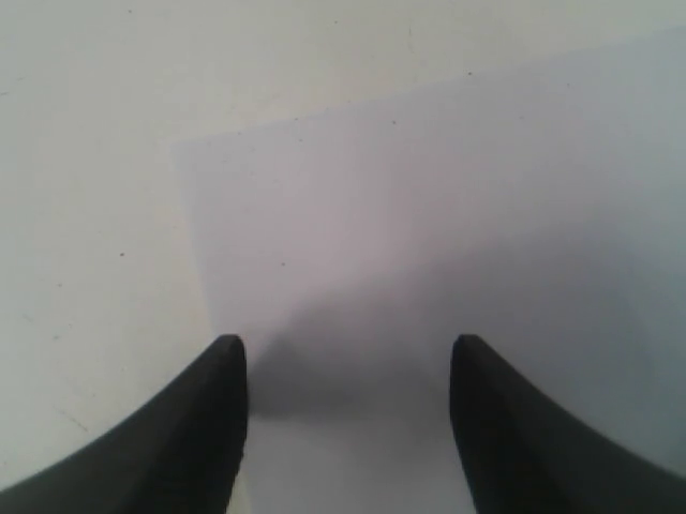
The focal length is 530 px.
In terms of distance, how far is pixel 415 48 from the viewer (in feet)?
0.496

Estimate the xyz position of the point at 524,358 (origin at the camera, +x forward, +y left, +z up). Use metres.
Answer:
(0.131, -0.045, -0.031)

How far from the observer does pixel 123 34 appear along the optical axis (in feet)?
0.485

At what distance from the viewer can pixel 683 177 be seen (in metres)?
0.145

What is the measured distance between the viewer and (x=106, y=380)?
0.125 metres

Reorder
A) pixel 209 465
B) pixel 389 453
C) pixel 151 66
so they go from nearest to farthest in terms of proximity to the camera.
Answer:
1. pixel 209 465
2. pixel 389 453
3. pixel 151 66

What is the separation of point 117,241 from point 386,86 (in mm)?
82

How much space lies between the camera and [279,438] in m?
0.123

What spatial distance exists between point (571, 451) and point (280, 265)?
0.080 meters

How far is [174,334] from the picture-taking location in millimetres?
128

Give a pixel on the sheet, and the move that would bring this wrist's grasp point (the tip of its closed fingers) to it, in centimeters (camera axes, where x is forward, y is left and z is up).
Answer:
(429, 214), offset (1.9, -2.2, 3.7)

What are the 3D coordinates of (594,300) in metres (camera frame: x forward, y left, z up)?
(0.135, -0.064, -0.017)

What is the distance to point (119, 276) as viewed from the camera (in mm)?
131

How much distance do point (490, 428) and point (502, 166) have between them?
0.075 metres

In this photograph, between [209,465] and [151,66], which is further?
[151,66]

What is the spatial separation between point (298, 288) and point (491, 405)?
5.7 cm

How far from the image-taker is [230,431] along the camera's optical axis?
0.104 metres

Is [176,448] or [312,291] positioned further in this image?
[312,291]
